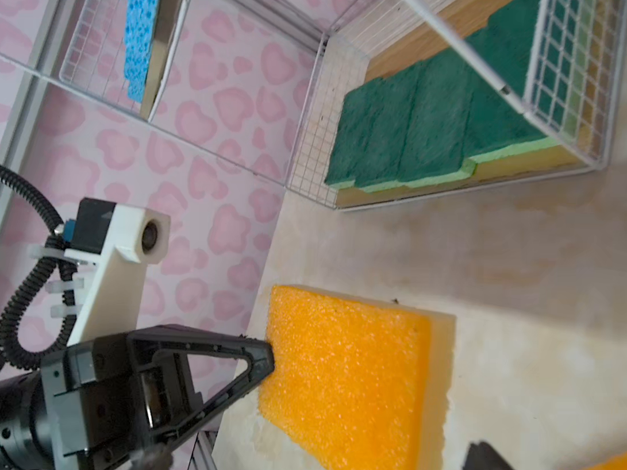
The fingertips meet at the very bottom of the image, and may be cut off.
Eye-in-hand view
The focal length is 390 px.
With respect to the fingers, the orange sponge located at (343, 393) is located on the right.
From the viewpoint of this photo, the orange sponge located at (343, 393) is 168 mm away.
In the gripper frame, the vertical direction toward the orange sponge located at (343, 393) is down.
